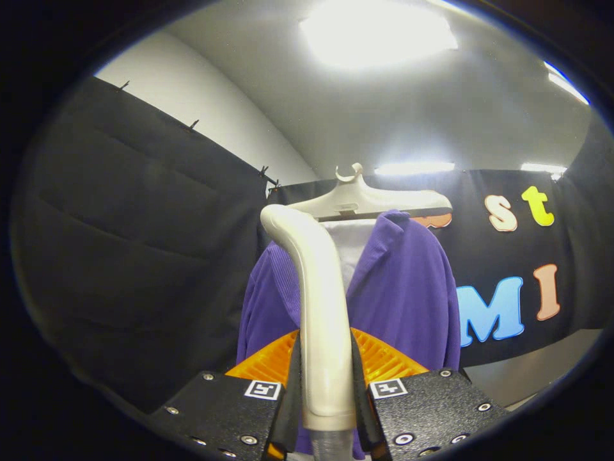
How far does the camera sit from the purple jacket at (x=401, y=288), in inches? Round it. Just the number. 10
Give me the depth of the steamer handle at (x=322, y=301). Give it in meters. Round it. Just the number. 0.12
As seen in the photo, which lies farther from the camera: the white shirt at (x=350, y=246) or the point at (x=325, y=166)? point at (x=325, y=166)
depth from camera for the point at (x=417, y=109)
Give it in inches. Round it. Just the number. 70
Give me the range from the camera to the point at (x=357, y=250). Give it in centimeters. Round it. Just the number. 32
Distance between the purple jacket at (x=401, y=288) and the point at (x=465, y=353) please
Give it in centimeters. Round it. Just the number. 67
